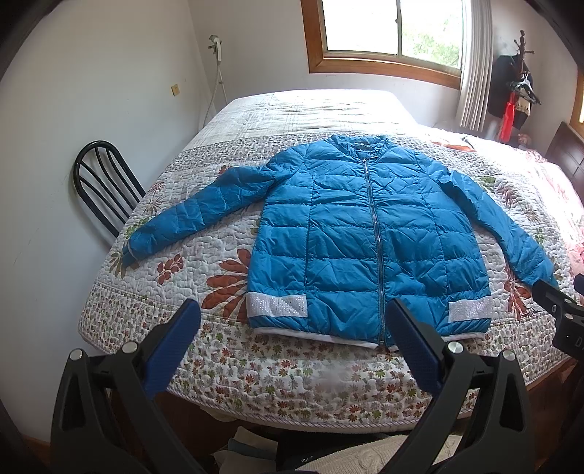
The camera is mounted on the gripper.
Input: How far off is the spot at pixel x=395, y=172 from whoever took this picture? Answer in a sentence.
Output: In this image, the depth of the spot at pixel x=395, y=172 is roughly 51.2 centimetres.
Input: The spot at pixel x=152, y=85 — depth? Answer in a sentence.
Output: The spot at pixel x=152, y=85 sits 104.0 centimetres from the camera.
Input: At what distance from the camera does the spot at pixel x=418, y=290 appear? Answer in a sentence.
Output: From the look of it, the spot at pixel x=418, y=290 is 32.0 centimetres from the camera.
